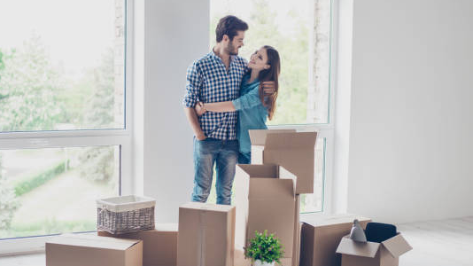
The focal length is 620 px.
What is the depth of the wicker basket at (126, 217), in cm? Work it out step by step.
Edge pixels: (96, 214), (154, 214)
Real span ≈ 31.0 cm
Span in the image = 154 - 96 = 58 px
Distance = focal length * real span / span in the image = 620 * 31.0 / 58 = 331.4 cm
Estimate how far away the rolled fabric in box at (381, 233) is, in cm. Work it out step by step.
Edge pixels: (364, 230), (397, 234)
Real span ≈ 19.9 cm
Span in the image = sqrt((397 - 364)^2 + (234 - 230)^2) = 33 px
Distance = focal length * real span / span in the image = 620 * 19.9 / 33 = 373.9 cm
